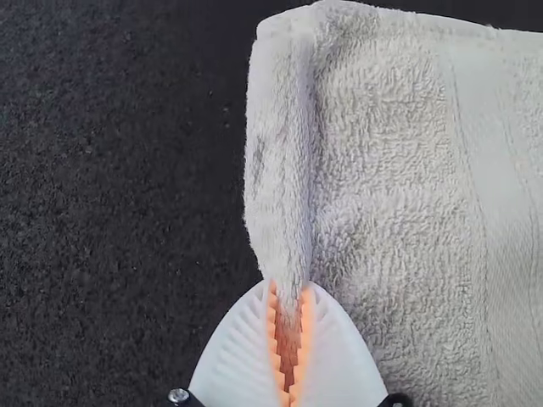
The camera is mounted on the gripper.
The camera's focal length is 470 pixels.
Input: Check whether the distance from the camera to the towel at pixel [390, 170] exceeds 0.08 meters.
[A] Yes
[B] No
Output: A
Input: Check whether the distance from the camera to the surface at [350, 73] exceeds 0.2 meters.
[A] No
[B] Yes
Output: A
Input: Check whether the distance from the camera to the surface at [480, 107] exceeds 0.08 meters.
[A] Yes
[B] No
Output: A
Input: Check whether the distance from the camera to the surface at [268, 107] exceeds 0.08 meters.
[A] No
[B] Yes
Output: B
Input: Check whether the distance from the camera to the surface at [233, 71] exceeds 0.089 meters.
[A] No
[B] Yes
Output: B
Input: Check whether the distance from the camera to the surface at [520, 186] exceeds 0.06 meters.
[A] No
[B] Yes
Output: B
